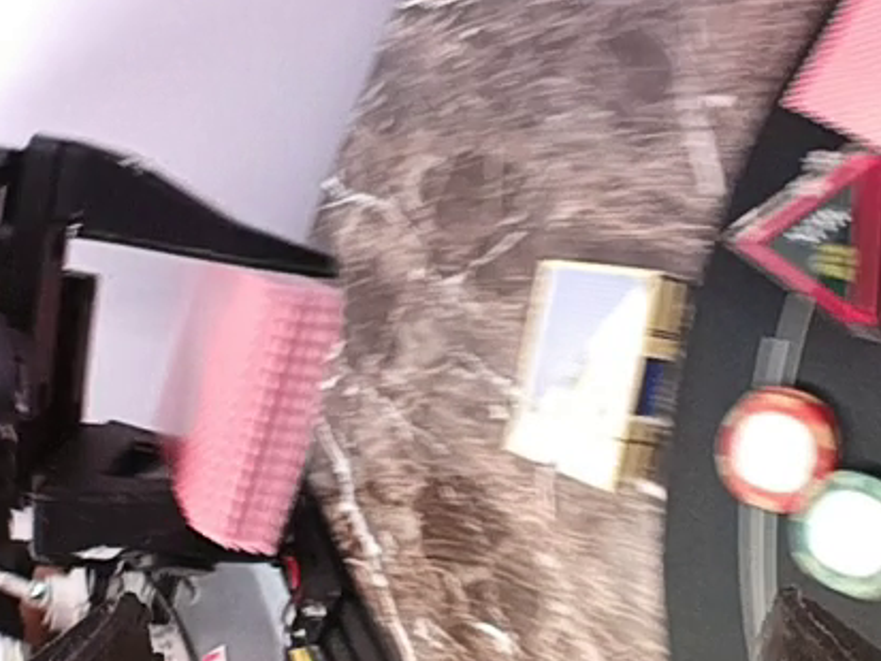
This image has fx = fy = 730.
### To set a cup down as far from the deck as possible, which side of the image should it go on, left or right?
Right

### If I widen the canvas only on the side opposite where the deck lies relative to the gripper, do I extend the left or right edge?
Right

